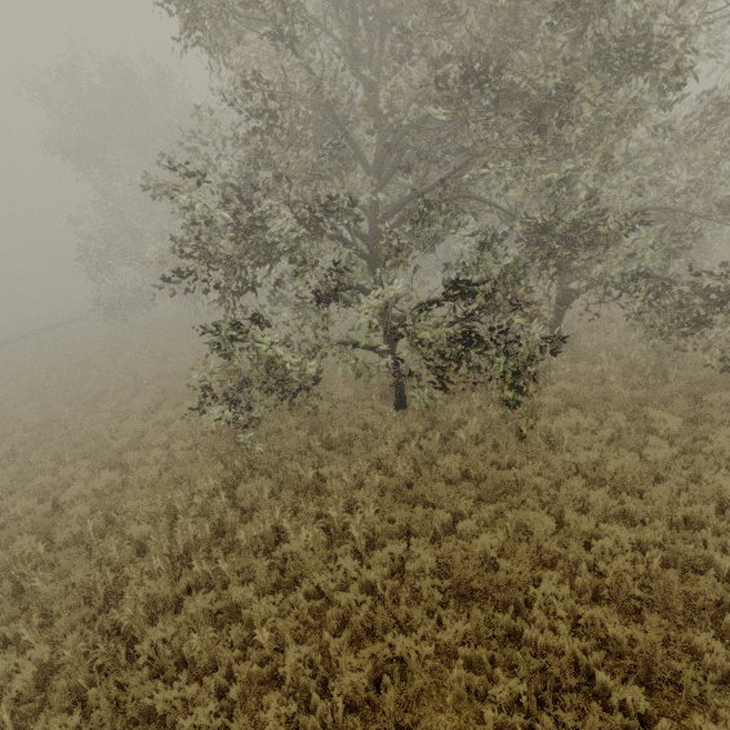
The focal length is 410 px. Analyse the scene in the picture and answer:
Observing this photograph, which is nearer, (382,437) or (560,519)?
(560,519)

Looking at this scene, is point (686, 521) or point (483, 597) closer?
point (483, 597)

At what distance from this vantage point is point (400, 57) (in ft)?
30.0

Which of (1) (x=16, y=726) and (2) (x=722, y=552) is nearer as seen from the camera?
(1) (x=16, y=726)

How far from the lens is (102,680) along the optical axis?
580 cm

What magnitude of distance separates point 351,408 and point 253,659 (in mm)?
8008

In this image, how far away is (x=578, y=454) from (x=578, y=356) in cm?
582

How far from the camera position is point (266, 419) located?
45.2 feet

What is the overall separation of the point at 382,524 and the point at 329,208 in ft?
19.9

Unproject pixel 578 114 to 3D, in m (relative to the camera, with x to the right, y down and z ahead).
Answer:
(3.85, -4.49, 7.56)

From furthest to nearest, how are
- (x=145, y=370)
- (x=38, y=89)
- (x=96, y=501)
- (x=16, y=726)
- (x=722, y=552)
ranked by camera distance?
(x=38, y=89) → (x=145, y=370) → (x=96, y=501) → (x=722, y=552) → (x=16, y=726)

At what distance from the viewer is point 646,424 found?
387 inches

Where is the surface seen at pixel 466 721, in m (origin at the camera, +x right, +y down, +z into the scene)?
(1.20, 4.24, 4.70)

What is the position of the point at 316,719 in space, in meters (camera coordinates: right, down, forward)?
(-0.57, 4.24, 4.76)

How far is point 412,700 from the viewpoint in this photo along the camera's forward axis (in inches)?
197

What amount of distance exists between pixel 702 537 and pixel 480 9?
9628mm

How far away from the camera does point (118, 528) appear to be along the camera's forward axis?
9349 mm

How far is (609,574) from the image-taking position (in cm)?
555

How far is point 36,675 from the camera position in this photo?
5.96 meters

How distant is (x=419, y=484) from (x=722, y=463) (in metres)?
5.64

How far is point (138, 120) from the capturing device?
28826mm

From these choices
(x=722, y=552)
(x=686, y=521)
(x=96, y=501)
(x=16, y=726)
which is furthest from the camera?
(x=96, y=501)
